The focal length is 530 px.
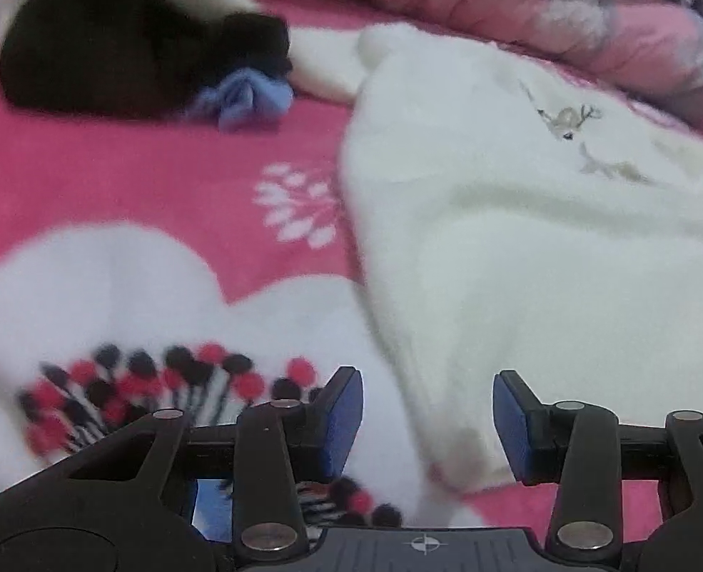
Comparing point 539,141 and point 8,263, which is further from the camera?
point 539,141

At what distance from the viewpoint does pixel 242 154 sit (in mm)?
295

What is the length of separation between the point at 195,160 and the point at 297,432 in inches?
8.29

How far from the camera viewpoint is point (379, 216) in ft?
0.84

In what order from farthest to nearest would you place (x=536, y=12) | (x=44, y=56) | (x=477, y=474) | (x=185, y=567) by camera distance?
(x=536, y=12), (x=44, y=56), (x=477, y=474), (x=185, y=567)

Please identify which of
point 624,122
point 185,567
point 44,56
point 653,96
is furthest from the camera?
point 653,96

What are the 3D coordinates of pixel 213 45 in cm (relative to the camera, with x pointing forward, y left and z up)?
(29.2, 8.7, 14.2)

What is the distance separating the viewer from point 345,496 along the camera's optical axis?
16.1 cm

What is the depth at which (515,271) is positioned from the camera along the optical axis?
0.854ft

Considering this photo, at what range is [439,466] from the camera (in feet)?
0.59

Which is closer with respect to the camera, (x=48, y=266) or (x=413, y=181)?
(x=48, y=266)

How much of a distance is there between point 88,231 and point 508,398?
18.3 centimetres

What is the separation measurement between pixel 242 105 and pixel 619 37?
0.69m

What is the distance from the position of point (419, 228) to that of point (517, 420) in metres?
0.16

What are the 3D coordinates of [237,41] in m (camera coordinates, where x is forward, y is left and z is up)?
(0.295, 0.073, 0.146)

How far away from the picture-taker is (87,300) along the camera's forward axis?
7.24 inches

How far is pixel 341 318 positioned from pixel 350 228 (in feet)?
0.22

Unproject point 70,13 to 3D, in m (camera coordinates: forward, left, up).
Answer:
(0.274, 0.186, 0.166)

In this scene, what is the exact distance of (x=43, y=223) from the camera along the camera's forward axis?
0.21 m

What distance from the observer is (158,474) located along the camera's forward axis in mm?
81

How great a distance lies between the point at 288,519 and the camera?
72 mm

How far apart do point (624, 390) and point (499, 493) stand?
0.09 metres

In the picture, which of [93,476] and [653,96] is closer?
[93,476]
